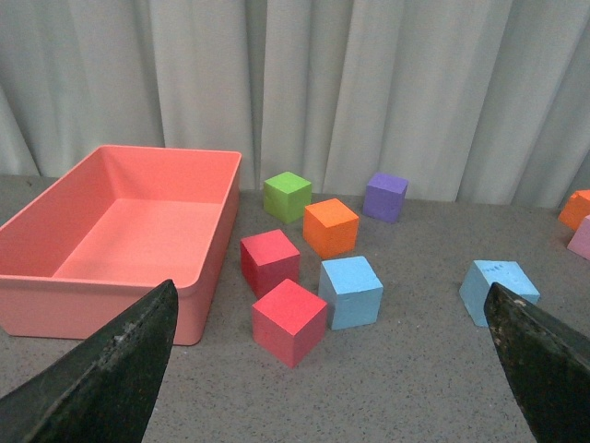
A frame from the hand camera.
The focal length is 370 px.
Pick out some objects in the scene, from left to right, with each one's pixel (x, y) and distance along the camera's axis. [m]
1. pink plastic bin: [123, 221], 0.610 m
2. pink cube: [268, 258], 0.464 m
3. green cube: [287, 195], 0.602 m
4. pink cube: [289, 320], 0.381 m
5. orange cube: [330, 227], 0.531 m
6. light blue cube: [352, 291], 0.418 m
7. purple cube: [384, 197], 0.635 m
8. gray curtain: [470, 101], 0.620 m
9. light blue cube: [474, 290], 0.474 m
10. orange cube: [577, 207], 0.661 m
11. pink cube: [579, 244], 0.606 m

